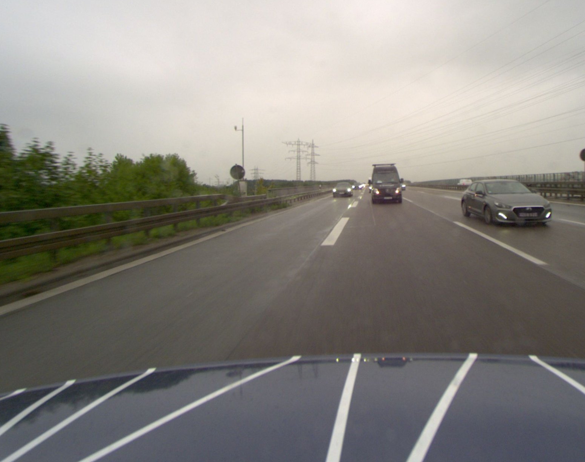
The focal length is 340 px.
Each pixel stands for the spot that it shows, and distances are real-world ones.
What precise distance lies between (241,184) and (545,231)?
15593 mm

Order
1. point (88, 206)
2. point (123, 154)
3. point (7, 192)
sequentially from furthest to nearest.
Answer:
point (123, 154)
point (88, 206)
point (7, 192)

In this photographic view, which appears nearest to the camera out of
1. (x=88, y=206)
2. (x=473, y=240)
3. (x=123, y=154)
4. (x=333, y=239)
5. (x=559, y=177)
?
(x=473, y=240)

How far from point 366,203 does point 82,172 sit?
15.7 meters

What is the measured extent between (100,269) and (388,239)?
6.49 meters

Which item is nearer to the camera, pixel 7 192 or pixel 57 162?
pixel 7 192

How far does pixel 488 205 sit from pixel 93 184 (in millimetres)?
15713

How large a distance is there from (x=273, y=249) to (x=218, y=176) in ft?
51.5

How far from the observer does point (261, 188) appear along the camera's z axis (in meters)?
27.6

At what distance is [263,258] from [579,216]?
12241 millimetres

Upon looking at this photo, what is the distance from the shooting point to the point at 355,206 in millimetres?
21485

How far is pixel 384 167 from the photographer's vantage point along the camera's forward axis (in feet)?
87.7

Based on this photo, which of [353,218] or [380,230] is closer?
[380,230]

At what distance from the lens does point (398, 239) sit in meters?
9.08

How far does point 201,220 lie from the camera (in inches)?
474

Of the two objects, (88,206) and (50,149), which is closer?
(50,149)

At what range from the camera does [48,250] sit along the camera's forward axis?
23.4ft

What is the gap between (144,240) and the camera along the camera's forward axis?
33.4 ft

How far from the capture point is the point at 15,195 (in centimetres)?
1166

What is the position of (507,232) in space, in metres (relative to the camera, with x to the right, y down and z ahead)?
(6.18, 0.12, 8.95)

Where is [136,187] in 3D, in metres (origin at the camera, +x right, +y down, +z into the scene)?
(-6.15, -1.91, 15.54)

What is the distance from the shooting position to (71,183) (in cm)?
1303

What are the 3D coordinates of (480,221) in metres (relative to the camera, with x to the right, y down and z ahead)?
(6.76, -0.25, 11.32)
